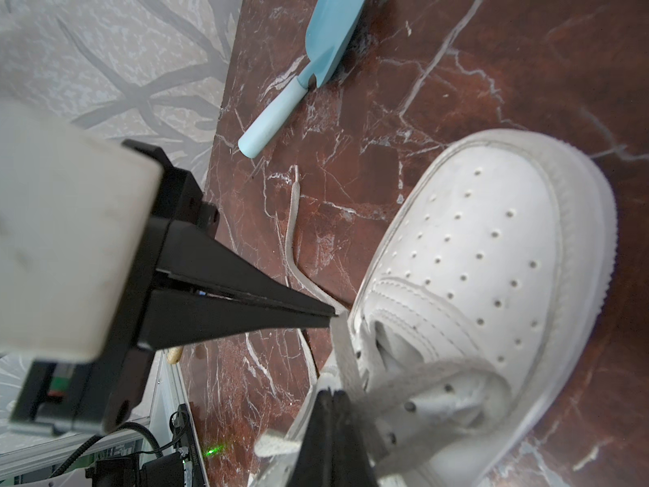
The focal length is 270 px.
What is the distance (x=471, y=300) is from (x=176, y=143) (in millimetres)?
601

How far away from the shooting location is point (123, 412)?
0.327ft

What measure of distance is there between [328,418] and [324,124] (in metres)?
0.234

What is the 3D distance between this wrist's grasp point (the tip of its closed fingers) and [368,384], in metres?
0.018

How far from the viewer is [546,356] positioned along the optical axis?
0.274 feet

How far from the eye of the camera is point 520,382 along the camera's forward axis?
8.2 centimetres

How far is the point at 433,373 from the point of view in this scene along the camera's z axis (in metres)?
0.081

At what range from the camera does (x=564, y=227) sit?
8.2cm

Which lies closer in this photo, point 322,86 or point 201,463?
point 322,86

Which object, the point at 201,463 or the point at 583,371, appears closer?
the point at 583,371

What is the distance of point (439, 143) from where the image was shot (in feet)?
0.545

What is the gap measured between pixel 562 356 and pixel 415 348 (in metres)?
0.049

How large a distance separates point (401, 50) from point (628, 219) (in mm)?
162

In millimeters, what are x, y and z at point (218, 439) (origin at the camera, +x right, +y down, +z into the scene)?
(-149, 257, 384)

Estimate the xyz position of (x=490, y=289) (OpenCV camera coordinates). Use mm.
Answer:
(52, 14, 85)

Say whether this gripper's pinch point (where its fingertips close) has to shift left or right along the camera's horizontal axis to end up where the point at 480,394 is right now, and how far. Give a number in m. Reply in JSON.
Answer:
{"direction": "right", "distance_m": 0.045}

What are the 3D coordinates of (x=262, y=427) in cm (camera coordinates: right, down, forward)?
(-6.7, 18.5, 29.6)

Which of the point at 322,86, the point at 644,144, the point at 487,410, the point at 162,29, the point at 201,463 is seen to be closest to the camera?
the point at 487,410

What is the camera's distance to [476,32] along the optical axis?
154mm

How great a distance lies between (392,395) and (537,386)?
0.046 meters

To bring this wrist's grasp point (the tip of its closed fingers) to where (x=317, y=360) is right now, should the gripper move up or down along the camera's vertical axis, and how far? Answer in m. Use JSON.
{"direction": "down", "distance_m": 0.044}

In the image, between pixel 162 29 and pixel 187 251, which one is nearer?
pixel 187 251

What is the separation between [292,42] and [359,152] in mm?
189

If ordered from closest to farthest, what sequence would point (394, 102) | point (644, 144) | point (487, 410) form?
point (487, 410), point (644, 144), point (394, 102)

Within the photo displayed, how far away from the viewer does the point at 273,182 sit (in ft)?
1.064

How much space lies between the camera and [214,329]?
0.107m

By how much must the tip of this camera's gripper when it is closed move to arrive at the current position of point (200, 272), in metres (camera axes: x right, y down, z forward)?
(-0.049, -0.040, 0.014)
